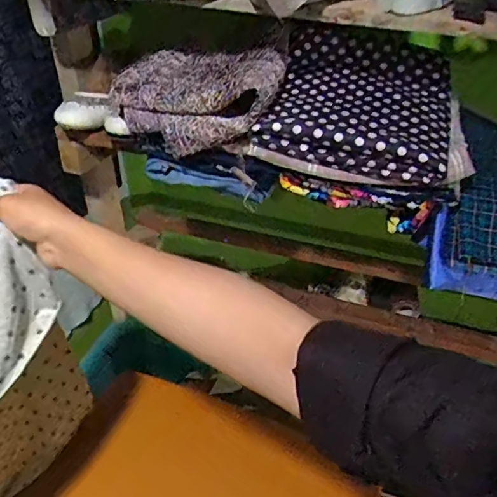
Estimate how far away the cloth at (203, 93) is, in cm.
67.4
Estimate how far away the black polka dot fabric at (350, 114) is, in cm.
64.9
